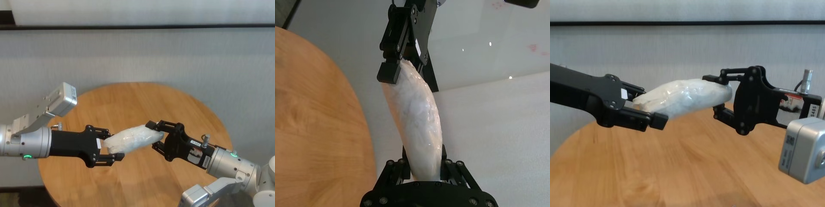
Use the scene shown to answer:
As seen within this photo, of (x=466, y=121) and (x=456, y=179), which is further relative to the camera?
(x=466, y=121)

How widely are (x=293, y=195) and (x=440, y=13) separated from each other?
1155mm

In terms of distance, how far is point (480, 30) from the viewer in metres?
0.948

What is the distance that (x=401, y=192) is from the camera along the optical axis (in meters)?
0.100

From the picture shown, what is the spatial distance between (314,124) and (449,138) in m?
0.460

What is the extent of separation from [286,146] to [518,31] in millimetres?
1095

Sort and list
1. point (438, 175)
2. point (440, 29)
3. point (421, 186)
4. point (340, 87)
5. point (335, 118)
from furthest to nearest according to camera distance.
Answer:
point (440, 29) → point (340, 87) → point (335, 118) → point (438, 175) → point (421, 186)

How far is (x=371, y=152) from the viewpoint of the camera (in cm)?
61.1

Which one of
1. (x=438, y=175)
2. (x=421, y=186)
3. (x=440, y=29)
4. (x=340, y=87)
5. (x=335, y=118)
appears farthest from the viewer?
(x=440, y=29)

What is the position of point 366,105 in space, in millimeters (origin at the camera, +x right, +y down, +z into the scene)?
(-213, 6, 791)

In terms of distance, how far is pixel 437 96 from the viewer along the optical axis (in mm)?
741

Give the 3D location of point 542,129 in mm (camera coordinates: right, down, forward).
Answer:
(467, 88, 602)

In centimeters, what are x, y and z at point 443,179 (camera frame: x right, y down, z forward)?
(2.7, 6.2, 14.2)

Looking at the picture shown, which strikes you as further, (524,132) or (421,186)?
(524,132)

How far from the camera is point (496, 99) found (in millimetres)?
696

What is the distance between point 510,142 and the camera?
0.594m

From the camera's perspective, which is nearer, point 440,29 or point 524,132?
point 524,132

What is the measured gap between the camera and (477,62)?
83.1 cm

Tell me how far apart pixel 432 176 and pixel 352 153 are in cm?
36.9

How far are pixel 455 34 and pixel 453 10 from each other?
0.243m

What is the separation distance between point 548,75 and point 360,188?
849 mm

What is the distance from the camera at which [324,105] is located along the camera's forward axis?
1.211 ft

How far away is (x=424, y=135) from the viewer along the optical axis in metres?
0.146
